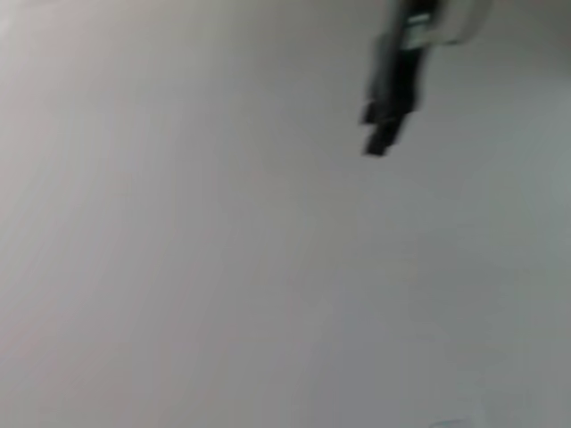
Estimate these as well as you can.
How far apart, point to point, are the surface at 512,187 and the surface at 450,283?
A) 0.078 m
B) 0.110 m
A
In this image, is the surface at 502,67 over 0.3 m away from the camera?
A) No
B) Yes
B
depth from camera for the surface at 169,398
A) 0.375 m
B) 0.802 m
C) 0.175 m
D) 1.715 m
A
